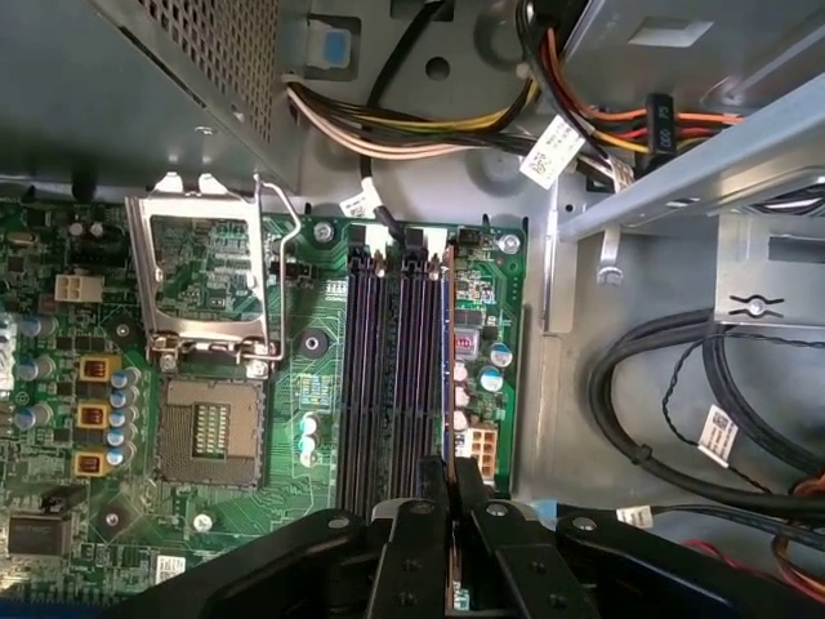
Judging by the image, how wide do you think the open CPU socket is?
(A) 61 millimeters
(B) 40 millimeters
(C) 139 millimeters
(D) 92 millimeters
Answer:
B
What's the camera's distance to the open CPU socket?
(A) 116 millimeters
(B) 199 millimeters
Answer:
B
